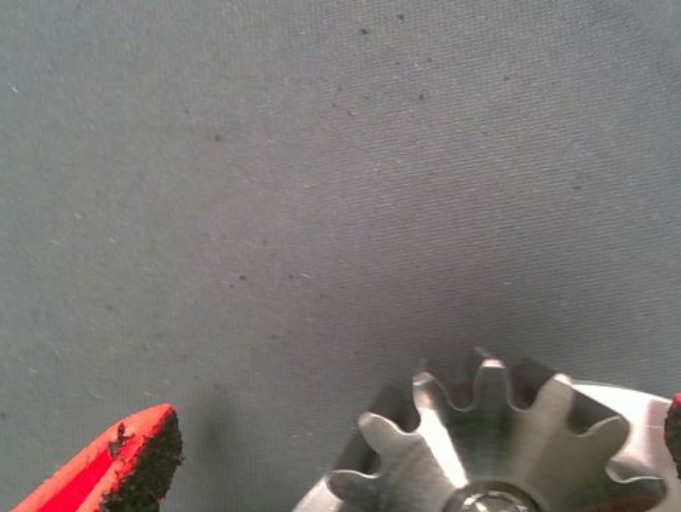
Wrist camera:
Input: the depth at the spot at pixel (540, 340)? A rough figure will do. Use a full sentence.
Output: The depth of the spot at pixel (540, 340) is 0.11 meters.
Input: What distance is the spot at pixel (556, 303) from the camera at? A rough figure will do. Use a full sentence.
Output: The camera depth at the spot at pixel (556, 303) is 0.11 meters.
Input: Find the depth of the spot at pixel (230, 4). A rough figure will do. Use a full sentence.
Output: In this image, the depth of the spot at pixel (230, 4) is roughly 0.12 meters.
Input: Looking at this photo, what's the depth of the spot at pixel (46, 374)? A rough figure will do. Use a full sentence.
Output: The camera's distance to the spot at pixel (46, 374) comes out to 0.12 meters.
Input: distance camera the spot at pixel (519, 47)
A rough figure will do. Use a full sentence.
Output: The camera sees the spot at pixel (519, 47) at a depth of 0.12 meters.
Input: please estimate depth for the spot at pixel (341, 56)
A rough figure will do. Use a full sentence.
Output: Looking through the camera, the spot at pixel (341, 56) is about 0.12 meters away.
